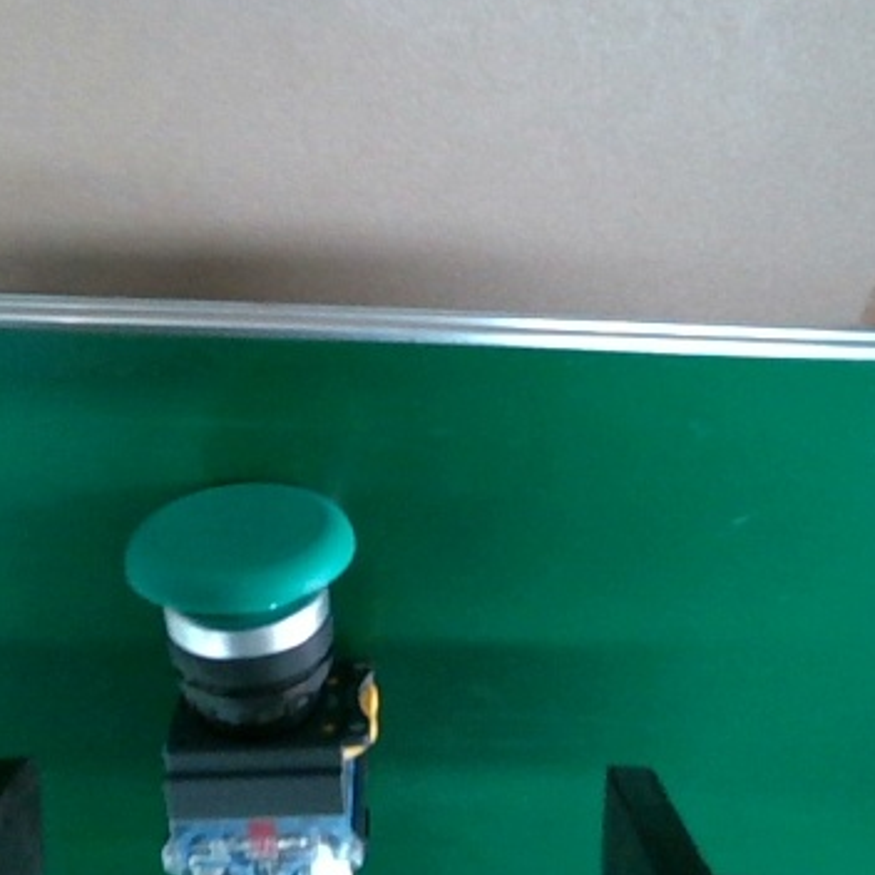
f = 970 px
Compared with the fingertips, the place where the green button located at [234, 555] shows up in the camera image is higher.
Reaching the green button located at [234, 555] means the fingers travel 16 mm left, 40 mm up and 6 mm forward.
